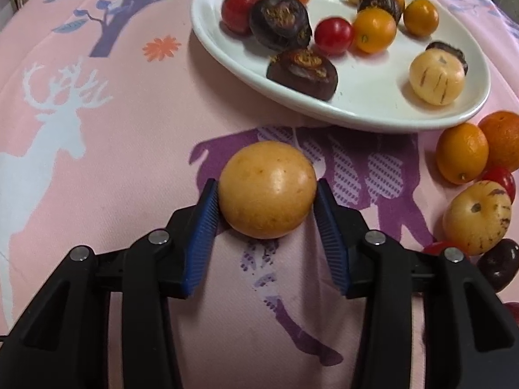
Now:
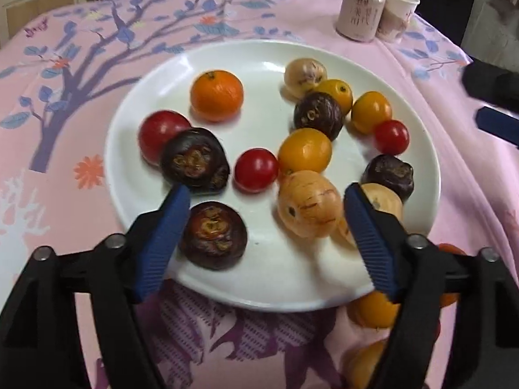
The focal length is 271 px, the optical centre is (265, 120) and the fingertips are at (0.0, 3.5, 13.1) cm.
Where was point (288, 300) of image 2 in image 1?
[389, 118]
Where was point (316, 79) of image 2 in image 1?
out of view
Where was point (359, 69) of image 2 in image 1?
out of view
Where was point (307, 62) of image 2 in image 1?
out of view
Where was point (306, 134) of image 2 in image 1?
[374, 11]
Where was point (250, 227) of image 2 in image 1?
[338, 71]
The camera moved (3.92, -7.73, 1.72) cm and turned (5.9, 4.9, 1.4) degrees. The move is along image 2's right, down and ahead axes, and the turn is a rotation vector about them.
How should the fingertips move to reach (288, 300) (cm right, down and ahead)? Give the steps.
Same point in image 1: (389, 118)
Lens distortion: too large to triangulate
Estimated depth ≈ 11.1 cm
Right of the camera ≈ 1.1 cm
Down from the camera ≈ 8.8 cm
Offset = (right, down, depth) - fingertips = (1.1, 8.8, 11.1) - (0.0, 3.5, 13.1) = (1.1, 5.3, -2.0) cm
Would the fingertips close on that exact spot? no
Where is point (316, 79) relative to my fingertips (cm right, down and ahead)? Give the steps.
Same point in image 1: out of view, so can't triangulate
Estimated depth ≈ 24.2 cm
Right of the camera = (x - centre x) · depth / focal length = (316 - 265) · 24.2 / 271 = 4.6 cm
Down from the camera = (y - centre y) · depth / focal length = (79 - 120) · 24.2 / 271 = -3.7 cm
Offset = (right, down, depth) - fingertips = (4.6, -3.7, 24.2) - (0.0, 3.5, 13.1) = (4.6, -7.2, 11.1) cm
Would the fingertips close on that exact spot? no
